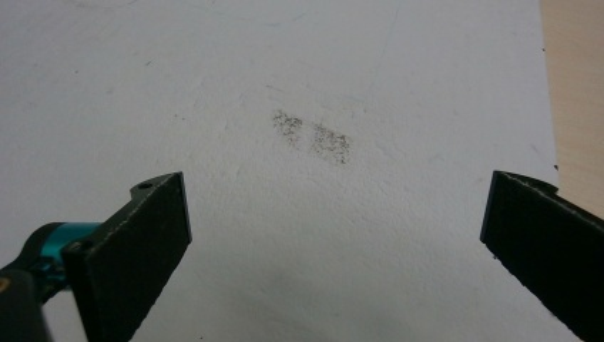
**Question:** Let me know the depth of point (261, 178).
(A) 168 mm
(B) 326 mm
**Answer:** A

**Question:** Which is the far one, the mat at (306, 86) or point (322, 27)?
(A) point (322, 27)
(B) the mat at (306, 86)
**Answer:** A

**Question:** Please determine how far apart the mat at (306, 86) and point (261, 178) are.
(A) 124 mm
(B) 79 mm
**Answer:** B

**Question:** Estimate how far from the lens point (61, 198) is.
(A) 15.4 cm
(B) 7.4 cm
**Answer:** A

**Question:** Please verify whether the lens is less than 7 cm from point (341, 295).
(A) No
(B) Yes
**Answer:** A

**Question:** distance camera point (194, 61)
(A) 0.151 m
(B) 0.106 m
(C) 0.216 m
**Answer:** C

